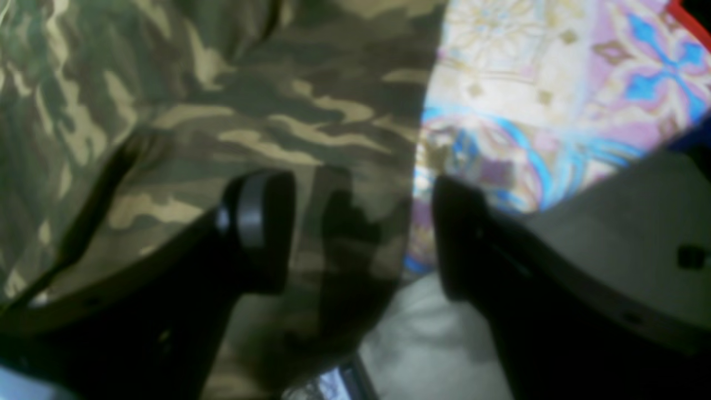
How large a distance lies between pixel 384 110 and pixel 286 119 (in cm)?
5.6

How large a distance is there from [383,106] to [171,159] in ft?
0.386

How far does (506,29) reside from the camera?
0.158 meters

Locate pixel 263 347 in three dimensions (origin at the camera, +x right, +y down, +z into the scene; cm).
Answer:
(-4.7, 7.5, 15.5)

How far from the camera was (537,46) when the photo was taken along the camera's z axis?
0.509 feet

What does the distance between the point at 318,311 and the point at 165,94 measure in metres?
0.163

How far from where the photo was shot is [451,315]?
0.521 feet

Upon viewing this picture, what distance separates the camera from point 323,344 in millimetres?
159

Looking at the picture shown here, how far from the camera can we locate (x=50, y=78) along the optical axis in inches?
7.74

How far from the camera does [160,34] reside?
19.0 centimetres

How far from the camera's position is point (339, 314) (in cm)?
15.8

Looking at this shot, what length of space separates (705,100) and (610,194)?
0.198ft

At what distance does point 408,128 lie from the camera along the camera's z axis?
0.540 feet

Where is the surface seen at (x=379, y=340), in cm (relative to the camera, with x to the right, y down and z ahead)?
(1.3, 7.5, 16.2)

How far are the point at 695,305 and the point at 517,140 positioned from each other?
11.9 centimetres

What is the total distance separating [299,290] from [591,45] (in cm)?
19.1

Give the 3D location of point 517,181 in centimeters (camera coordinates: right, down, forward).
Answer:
(8.2, -1.0, 15.4)

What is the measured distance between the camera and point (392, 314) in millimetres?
162
